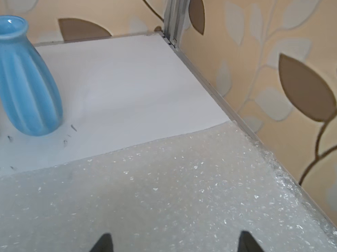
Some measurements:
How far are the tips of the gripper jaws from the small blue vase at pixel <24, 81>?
About 9.3 inches.
